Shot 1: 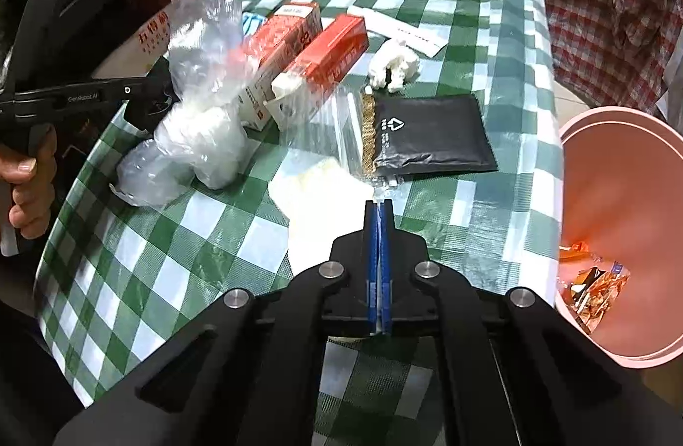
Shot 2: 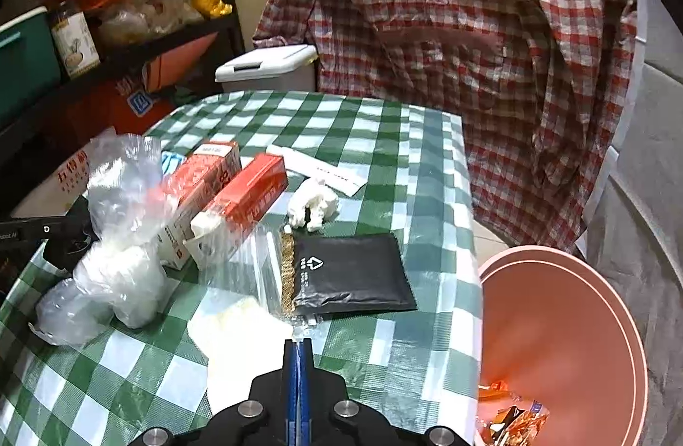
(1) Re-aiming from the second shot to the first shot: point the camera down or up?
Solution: Down.
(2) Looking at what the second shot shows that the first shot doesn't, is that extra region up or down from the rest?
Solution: Up.
